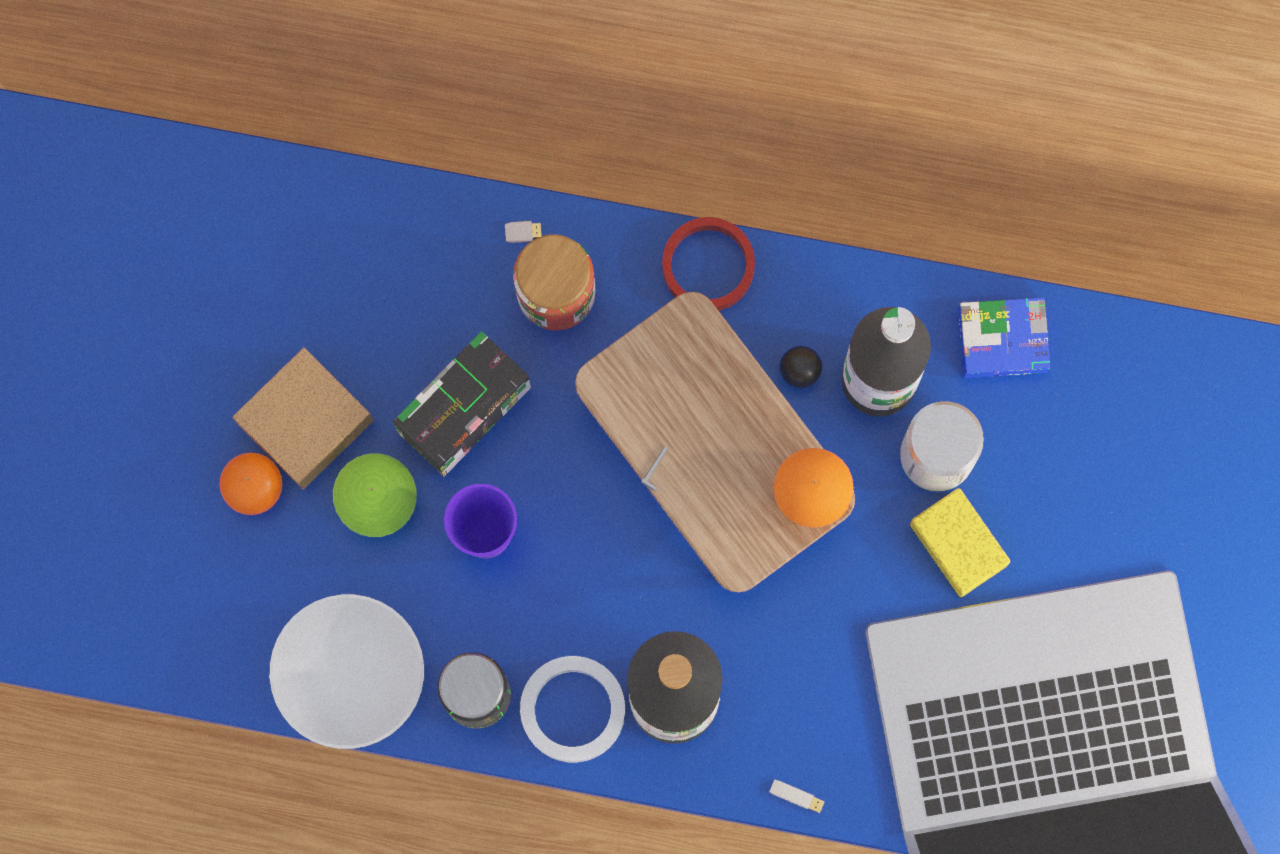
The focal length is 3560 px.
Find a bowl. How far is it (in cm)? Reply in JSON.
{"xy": [346, 671], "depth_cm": 352.5}
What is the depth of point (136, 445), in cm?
356.7
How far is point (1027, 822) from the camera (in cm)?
346.7
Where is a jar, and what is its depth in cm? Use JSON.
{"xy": [554, 282], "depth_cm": 347.4}
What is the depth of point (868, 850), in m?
4.379
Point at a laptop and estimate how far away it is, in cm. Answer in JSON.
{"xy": [1052, 726], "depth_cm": 350.3}
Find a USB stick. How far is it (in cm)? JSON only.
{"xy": [796, 796], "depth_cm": 349.9}
